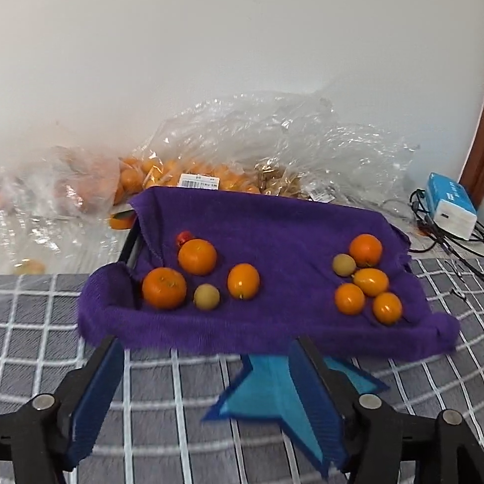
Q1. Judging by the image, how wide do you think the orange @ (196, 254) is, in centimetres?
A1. 4.0 centimetres

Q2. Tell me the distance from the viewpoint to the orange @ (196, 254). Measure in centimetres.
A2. 30.8 centimetres

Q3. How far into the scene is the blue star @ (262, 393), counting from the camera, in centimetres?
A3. 23.4 centimetres

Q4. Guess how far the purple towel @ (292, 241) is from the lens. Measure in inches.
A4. 14.5 inches

